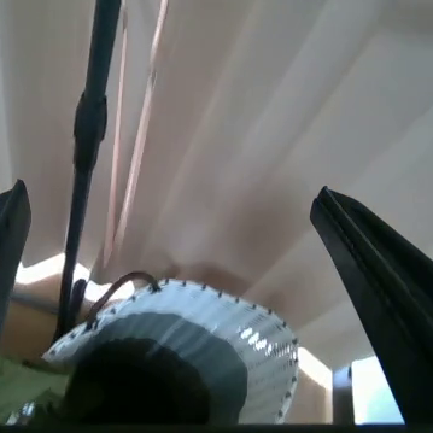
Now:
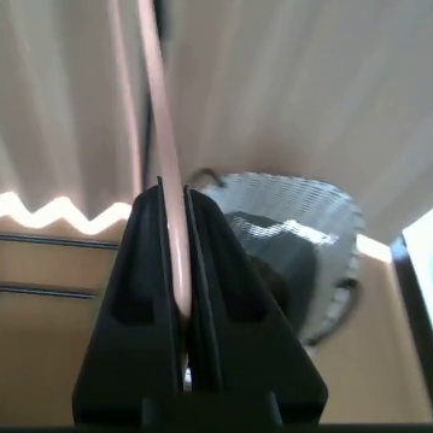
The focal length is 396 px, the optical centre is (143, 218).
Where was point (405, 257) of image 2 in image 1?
[348, 391]
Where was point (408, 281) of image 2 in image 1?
[343, 419]
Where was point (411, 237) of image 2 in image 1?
[357, 373]
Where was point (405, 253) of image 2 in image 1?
[348, 387]
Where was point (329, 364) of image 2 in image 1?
out of view
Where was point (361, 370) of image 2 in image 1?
out of view
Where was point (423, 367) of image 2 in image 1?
out of view
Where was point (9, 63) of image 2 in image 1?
out of view
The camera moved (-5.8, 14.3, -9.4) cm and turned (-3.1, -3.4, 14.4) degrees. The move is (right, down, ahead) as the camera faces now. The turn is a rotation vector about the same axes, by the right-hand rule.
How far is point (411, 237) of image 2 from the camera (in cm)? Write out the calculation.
In image 1: (357, 373)
Lens distortion: small
Corrected for the turn = (357, 373) rotated by (3.1, 3.4, -14.4) degrees = (415, 293)
Shift in y = 293 - 237 = 56 px
Pixels from centre = 293 - 218 = 75 px
Depth = (focal length * move down - pixels from centre * move ahead) / shift = (396 * 14.3 - 75 * (-9.4)) / 56 = (5662.8 - (-705)) / 56 = 6367.8 / 56 = 113.7 cm
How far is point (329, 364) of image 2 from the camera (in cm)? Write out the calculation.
In image 1: out of view, so can't triangulate
Estimated depth ≈ 108.1 cm
